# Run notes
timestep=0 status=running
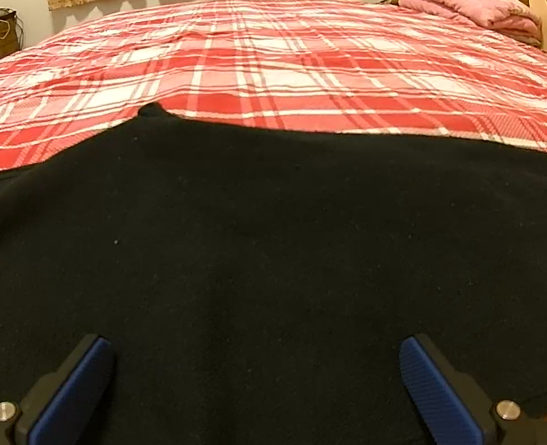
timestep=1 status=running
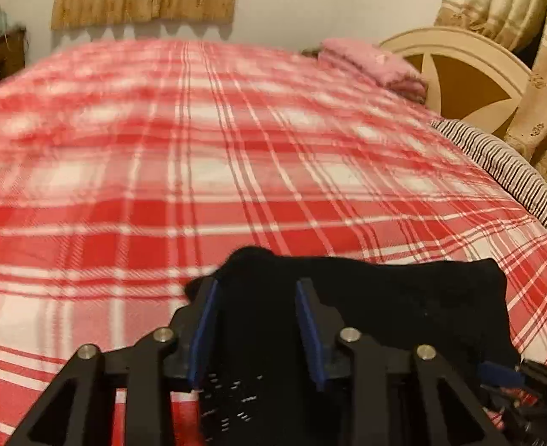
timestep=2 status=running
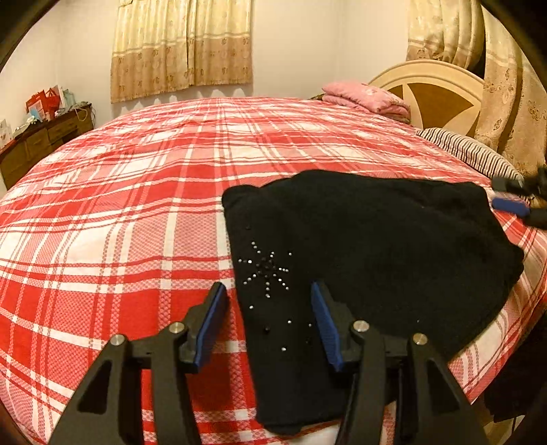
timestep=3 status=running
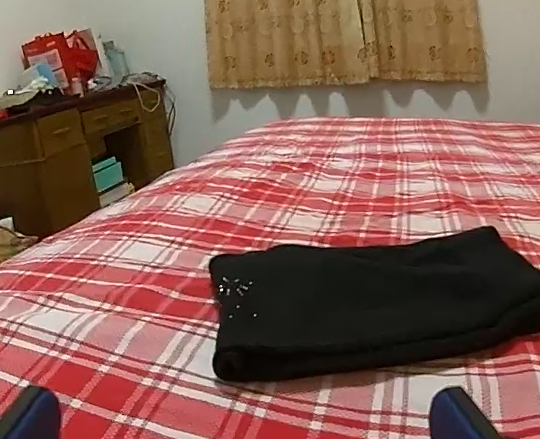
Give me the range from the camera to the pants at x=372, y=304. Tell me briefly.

Close to 13.6 inches.

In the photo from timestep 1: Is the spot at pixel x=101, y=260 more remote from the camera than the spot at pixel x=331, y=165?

No

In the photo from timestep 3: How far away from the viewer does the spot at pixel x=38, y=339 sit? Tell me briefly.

I'd estimate 13.3 inches.

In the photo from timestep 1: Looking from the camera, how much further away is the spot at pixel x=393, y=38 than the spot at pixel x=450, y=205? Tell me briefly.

My estimate is 35.4 inches.

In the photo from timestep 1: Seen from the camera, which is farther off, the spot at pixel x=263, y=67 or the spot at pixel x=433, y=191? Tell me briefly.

My answer is the spot at pixel x=263, y=67.

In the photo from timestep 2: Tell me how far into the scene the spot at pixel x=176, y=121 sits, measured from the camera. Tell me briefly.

The camera is 18.9 inches from the spot at pixel x=176, y=121.

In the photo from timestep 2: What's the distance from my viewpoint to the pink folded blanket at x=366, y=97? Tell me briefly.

Depth: 38.0 inches.

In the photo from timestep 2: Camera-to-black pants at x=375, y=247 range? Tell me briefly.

Depth: 4.8 inches.

